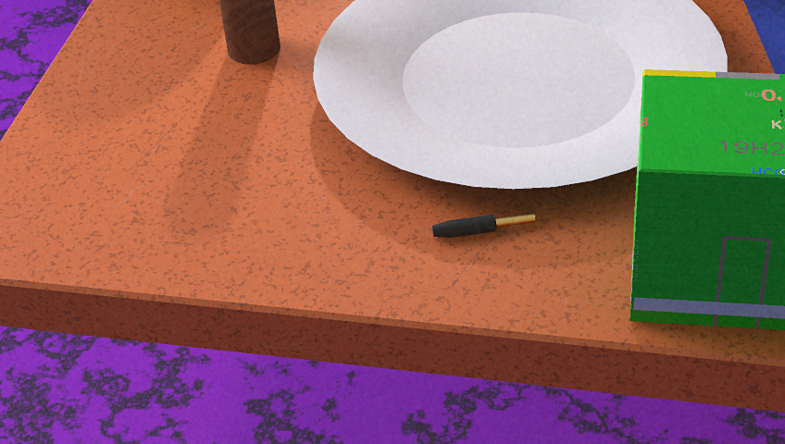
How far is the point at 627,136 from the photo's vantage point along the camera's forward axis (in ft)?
2.13

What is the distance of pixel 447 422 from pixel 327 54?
35.17 inches

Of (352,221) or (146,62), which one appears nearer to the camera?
(352,221)

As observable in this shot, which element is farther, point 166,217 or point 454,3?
point 454,3

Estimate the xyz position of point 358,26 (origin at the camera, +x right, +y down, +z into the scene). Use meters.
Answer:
(-0.017, -0.098, 0.728)

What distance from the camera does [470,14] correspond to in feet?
2.44

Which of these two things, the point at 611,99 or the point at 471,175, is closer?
the point at 471,175

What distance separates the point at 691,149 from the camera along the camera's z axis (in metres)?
0.53

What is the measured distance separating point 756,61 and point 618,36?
67mm

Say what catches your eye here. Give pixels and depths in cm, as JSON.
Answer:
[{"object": "plug", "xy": [479, 225], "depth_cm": 61.9}]

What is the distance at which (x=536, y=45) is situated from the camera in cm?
72.1

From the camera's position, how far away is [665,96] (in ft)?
1.83

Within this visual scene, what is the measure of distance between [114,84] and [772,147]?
13.40 inches

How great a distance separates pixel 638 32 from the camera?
28.19 inches

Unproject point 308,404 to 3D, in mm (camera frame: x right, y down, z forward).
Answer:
(-91, 198, 1578)

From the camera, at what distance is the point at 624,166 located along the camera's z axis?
0.63 meters

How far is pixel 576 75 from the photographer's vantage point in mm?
700

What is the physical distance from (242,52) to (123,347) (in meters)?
0.99
